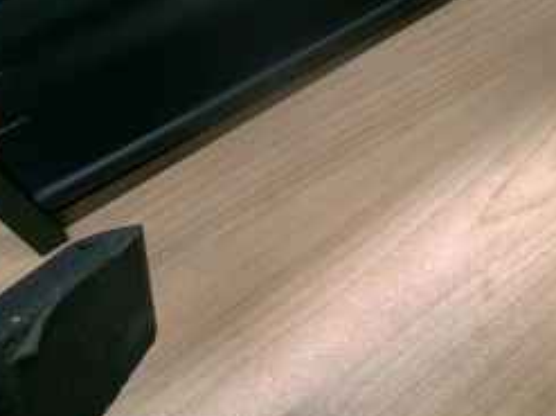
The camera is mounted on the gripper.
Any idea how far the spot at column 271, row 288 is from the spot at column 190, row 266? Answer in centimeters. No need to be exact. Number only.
3
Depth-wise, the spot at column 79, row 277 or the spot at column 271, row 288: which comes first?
spot at column 79, row 277
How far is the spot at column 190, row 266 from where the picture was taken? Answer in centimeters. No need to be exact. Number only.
17
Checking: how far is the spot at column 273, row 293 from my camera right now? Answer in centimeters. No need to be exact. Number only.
16
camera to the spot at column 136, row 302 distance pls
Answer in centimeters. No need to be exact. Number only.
9
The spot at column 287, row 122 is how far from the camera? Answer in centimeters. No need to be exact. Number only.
21
